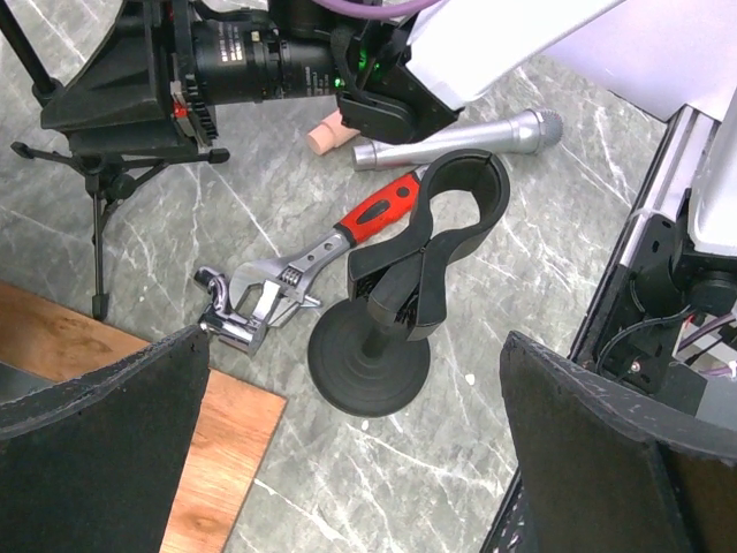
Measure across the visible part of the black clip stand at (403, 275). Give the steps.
Actual size ~ 4.6 cm
Edges: (355, 252), (445, 296)
Size in pixels = sqrt((445 - 355)**2 + (296 - 252)**2) = 100 px
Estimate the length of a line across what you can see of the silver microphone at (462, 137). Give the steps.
Actual size ~ 23.4 cm
Edges: (353, 150), (562, 127)
Size in pixels = sqrt((562 - 353)**2 + (150 - 127)**2) = 210 px
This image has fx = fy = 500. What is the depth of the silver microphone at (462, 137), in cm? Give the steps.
Distance = focal length * actual size / size in pixels = 500 * 23.4 / 210 = 55.7 cm
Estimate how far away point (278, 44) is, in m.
0.320
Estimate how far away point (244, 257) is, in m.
0.471
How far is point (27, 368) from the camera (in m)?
0.394
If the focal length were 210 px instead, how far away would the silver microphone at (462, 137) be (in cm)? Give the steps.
Distance = focal length * actual size / size in pixels = 210 * 23.4 / 210 = 23.4 cm
